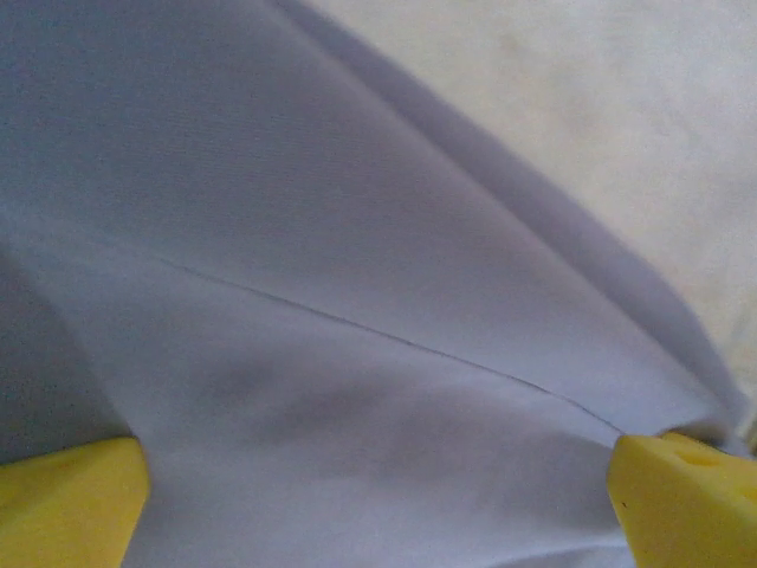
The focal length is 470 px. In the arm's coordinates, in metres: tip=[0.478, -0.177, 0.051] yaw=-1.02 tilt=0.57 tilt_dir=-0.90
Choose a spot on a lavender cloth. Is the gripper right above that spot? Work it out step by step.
Lavender cloth: pixel (355, 355)
Going straight down, the gripper lands at: (321, 400)
Gap right in the image ≈ 0.010 m
Gap up in the image ≈ 0.009 m
Image right, in the arm's axes = (cos(yaw), sin(yaw)) = (cos(-1.02), sin(-1.02)) = (0.523, -0.852)
Image up, in the arm's axes = (-sin(yaw), cos(yaw)) = (0.852, 0.523)
Move = gap right * image right + gap up * image up = 0.010 * (0.523, -0.852) + 0.009 * (0.852, 0.523) = (0.013, -0.004) m
Target = tip + move = (0.478, -0.177) + (0.013, -0.004) = (0.491, -0.181) m
Distance to move = sqrt(0.013^2 + (-0.004)^2) = 0.014 m
Lined up (within 0.02 m)? 0.014 < 0.02, so yes
